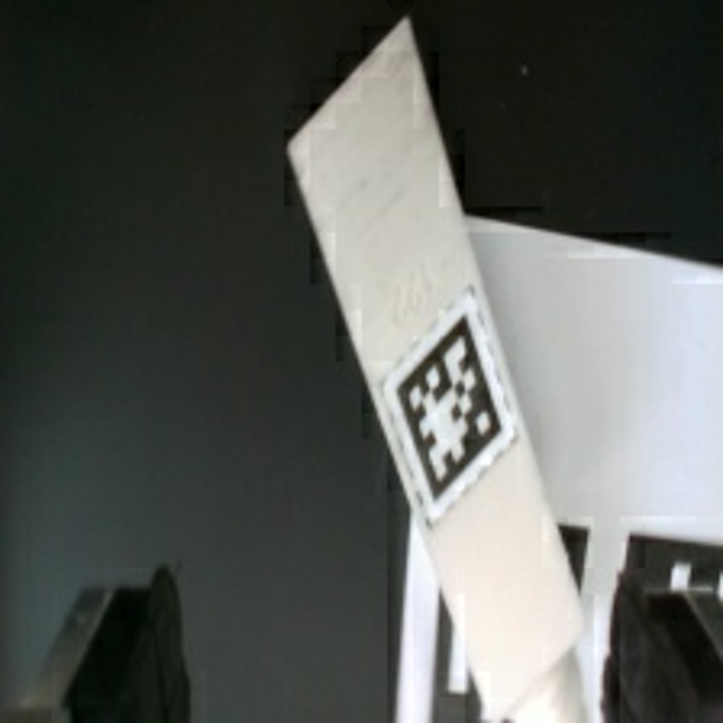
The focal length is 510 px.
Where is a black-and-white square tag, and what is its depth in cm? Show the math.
Pixel: (450, 411)
Opposite edges: (393, 423), (502, 391)
Apparent span = sqrt((502 - 393)^2 + (423 - 391)^2) = 114 px
Actual span: about 2.7 cm
Distance from the camera = focal length * actual span / apparent span = 510 * 2.7 / 114 = 12.1 cm
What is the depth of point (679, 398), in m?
0.164
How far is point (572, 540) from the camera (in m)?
0.167
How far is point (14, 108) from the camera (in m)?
0.132
